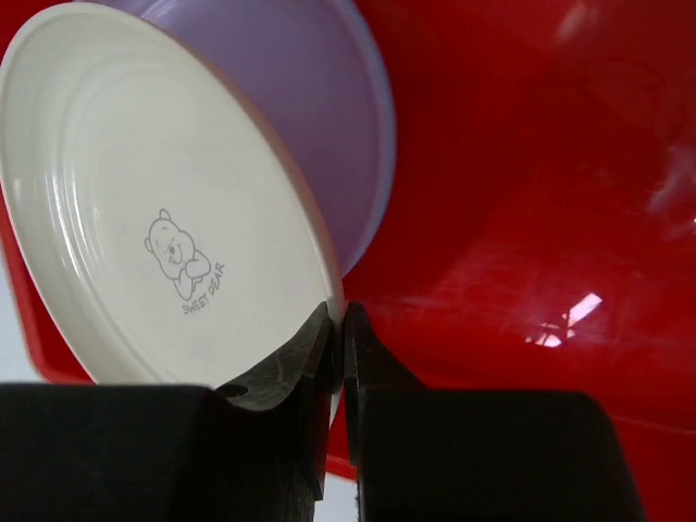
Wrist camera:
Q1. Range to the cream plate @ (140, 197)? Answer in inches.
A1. About 6.8 in from the camera.

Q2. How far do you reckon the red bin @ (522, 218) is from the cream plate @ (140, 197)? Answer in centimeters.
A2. ~17.6 cm

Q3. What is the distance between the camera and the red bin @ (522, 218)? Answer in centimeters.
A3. Estimated at 21.4 cm.

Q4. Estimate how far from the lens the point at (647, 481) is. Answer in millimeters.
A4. 203 mm from the camera.

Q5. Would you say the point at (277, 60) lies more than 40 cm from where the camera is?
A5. no

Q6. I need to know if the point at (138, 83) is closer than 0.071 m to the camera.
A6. no

